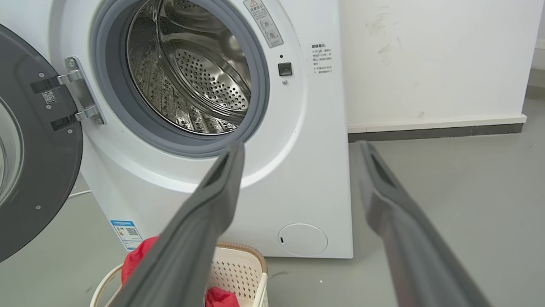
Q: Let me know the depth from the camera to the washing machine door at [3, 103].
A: around 47.4 cm
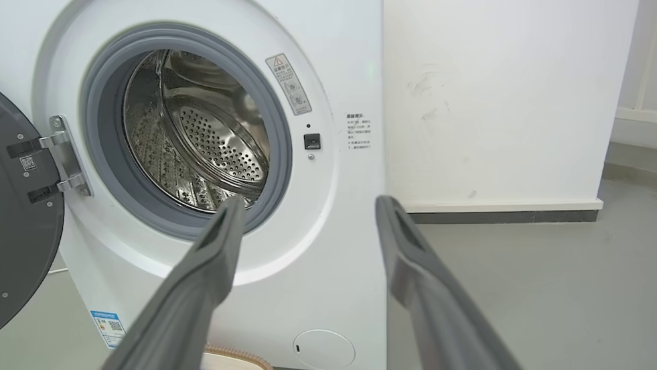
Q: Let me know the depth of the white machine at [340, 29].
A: around 38.2 cm
